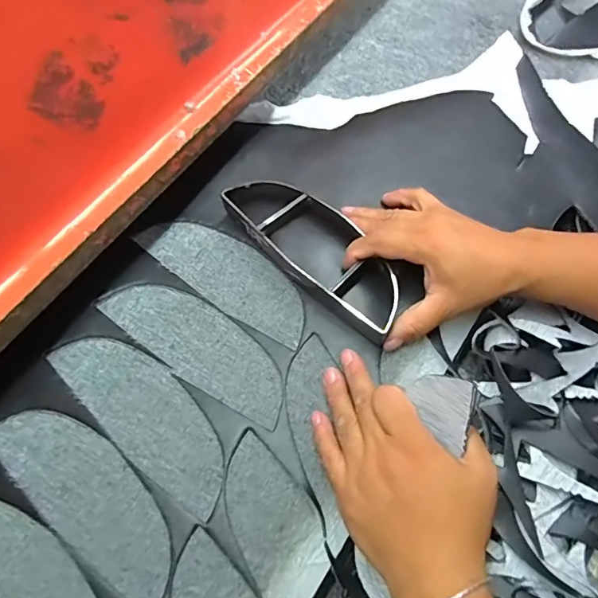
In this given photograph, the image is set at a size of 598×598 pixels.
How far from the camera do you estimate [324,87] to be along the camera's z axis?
504mm

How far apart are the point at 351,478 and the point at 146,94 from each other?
1.064 feet

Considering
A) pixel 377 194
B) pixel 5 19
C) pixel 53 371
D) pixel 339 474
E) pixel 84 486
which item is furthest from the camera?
pixel 377 194

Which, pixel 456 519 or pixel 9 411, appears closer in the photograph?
pixel 456 519

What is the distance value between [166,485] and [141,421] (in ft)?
0.170

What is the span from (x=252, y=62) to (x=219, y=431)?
12.75 inches

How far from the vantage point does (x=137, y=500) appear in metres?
0.348

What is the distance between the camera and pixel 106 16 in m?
0.304

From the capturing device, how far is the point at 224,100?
409mm

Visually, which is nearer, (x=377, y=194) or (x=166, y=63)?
(x=166, y=63)

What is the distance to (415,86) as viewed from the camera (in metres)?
0.488

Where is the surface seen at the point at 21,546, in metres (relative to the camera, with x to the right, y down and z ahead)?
(-0.187, 0.168, 0.341)

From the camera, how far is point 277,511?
0.338 metres

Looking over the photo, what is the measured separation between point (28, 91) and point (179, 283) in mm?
179

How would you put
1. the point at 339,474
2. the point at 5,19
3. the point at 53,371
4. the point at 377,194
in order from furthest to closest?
the point at 377,194
the point at 53,371
the point at 339,474
the point at 5,19

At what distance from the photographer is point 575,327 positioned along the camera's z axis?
0.371 metres

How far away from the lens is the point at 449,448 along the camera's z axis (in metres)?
0.313

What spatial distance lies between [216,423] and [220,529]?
0.236 ft

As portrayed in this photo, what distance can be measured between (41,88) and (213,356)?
0.719 ft

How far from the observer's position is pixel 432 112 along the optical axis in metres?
0.477

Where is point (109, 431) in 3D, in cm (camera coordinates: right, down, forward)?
(-14.1, 10.0, 36.9)

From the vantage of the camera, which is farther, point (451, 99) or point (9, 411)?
point (451, 99)

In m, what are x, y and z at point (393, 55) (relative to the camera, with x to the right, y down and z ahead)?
(0.110, -0.281, 0.517)
